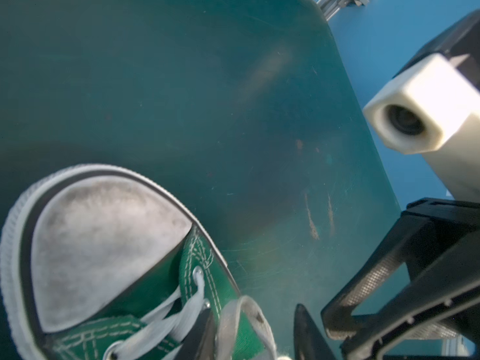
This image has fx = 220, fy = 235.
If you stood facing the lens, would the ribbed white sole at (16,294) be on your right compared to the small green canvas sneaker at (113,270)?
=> yes
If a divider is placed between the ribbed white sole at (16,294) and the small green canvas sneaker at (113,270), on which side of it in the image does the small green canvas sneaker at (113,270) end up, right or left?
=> right
